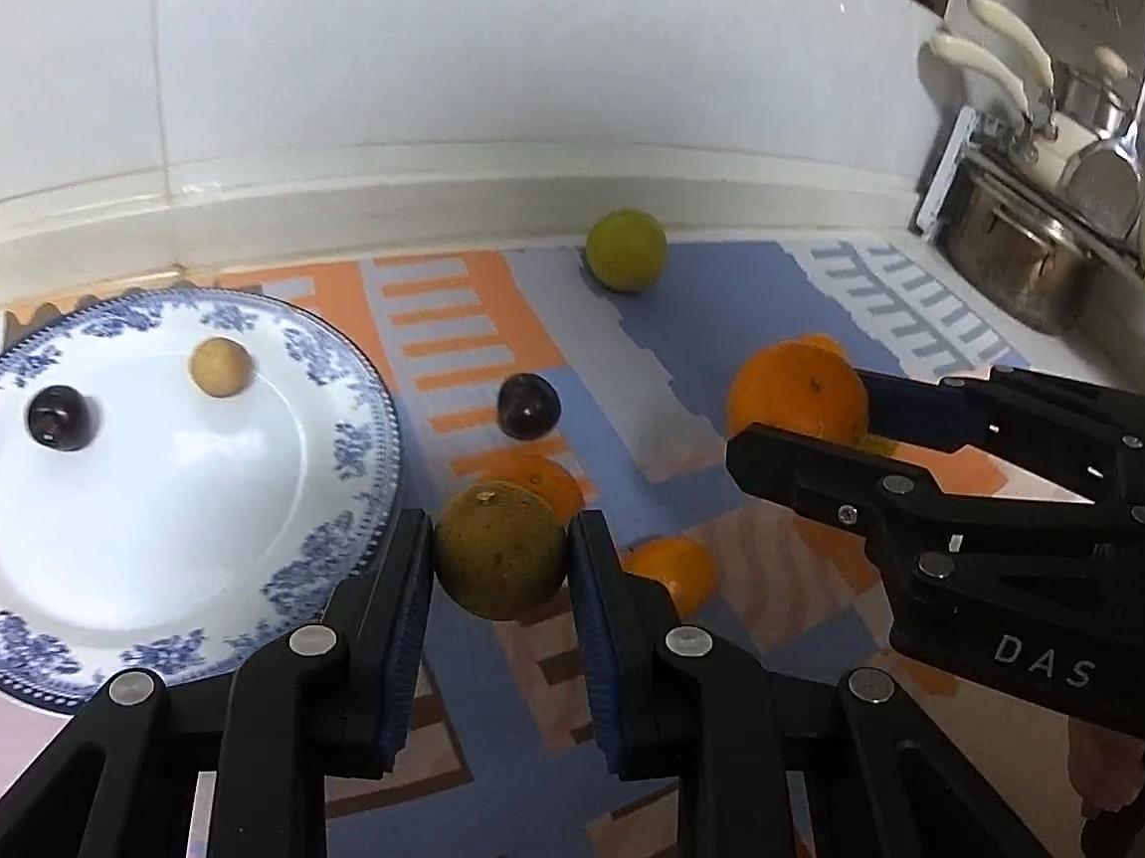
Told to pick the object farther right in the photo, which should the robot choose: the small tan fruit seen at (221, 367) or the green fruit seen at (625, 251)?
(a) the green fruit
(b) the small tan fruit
(a) the green fruit
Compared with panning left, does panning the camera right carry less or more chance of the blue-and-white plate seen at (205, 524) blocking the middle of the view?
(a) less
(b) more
(a) less
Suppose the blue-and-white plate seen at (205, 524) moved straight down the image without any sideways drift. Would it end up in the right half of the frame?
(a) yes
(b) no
(b) no
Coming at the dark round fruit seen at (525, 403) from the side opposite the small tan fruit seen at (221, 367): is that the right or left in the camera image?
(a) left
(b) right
(b) right
